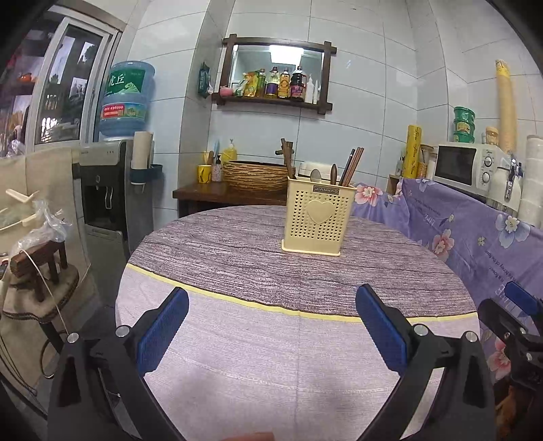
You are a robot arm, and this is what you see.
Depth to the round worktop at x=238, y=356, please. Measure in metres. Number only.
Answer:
0.191
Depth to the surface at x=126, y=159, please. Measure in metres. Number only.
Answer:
0.700
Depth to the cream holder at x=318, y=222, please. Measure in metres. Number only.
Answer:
0.422
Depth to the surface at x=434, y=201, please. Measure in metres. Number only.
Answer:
0.801
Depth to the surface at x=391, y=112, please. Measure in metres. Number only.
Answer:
1.140
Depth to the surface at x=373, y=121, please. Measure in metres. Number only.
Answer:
1.179
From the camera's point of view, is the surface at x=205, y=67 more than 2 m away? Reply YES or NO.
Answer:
NO
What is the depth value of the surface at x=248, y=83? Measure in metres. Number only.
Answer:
1.070
